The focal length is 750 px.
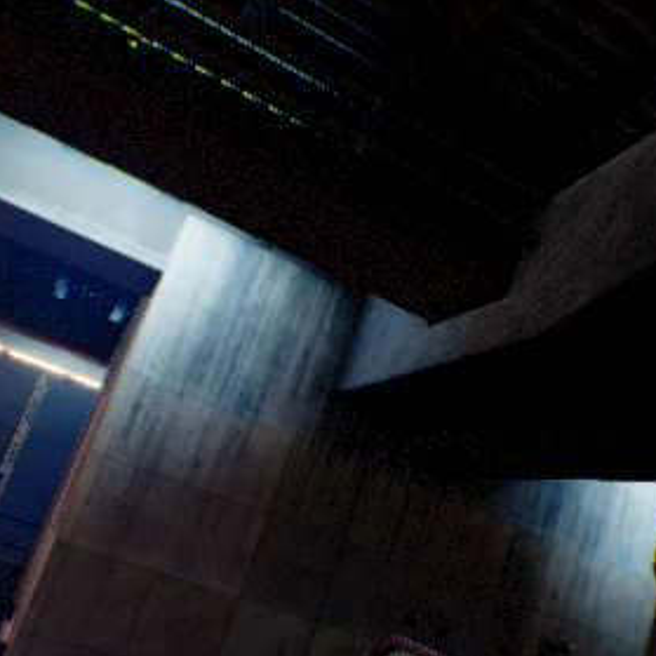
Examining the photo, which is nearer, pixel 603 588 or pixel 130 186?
pixel 130 186

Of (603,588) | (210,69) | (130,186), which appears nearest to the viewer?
(210,69)

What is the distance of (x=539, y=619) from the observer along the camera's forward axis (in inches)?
581

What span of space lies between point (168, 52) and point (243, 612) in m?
9.01

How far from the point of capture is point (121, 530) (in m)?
12.4

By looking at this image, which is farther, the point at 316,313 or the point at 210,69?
the point at 316,313

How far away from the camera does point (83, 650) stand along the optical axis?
11795mm

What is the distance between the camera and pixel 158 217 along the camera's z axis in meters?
13.6

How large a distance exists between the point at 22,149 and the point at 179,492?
628 centimetres

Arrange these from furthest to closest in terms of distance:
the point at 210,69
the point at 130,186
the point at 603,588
the point at 603,588
the point at 130,186
the point at 210,69

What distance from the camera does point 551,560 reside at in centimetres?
1511

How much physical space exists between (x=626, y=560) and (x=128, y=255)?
39.5ft

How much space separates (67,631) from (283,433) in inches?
191

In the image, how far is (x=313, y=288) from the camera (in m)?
14.4

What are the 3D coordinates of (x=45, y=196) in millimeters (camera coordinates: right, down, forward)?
(-4679, -2091, 13047)

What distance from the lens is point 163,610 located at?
1233 cm

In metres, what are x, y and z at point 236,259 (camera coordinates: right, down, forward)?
(-1.64, -1.14, 13.96)

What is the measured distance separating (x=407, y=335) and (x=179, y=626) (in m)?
6.24

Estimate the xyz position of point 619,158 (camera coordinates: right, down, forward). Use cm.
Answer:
(320, -179, 838)

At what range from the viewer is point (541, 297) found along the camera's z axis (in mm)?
8600

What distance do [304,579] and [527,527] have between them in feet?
16.2

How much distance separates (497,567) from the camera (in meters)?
14.6
